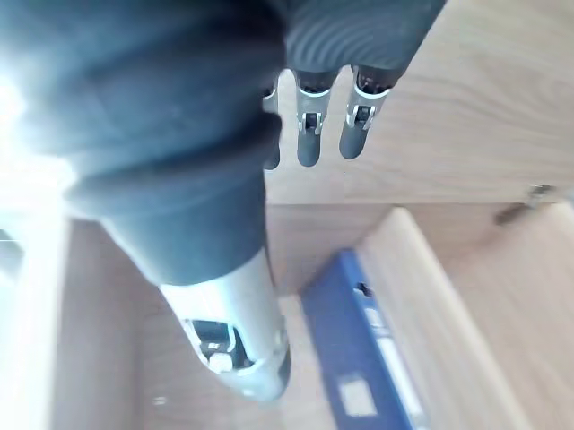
Given point [189, 360] and point [403, 234], return the one closer to the camera.
=> point [403, 234]
Can you tell how far point [410, 233] is from the camera, in inches? Leave out the unit.
=> 14.7
Guess how far point [413, 417] is from the lens. Answer in inches. Leave out the unit.
=> 12.9
Camera distance of point [221, 273], in inches? Leave out the unit.
=> 3.5
